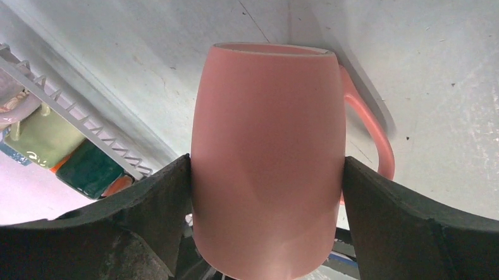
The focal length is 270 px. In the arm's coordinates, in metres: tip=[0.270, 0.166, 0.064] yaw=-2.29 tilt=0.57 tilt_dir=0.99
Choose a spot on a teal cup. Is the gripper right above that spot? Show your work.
Teal cup: pixel (88, 167)
Going straight down, the gripper lands at: (267, 159)
Gap right in the picture: about -0.336 m
Gap up in the picture: about -0.287 m
Picture right, in the arm's axes = (cos(yaw), sin(yaw)) = (cos(-2.29), sin(-2.29)) = (-0.659, -0.752)
Picture up, in the arm's axes = (-sin(yaw), cos(yaw)) = (0.752, -0.659)
Move = gap right * picture right + gap up * picture up = -0.336 * (-0.659, -0.752) + (-0.287) * (0.752, -0.659) = (0.006, 0.442) m
Target = tip + move = (0.270, 0.166) + (0.006, 0.442) = (0.276, 0.608) m
Distance to move = sqrt(0.006^2 + 0.442^2) = 0.442 m
Lined up (within 0.02 m)? 0.442 >= 0.02, so no
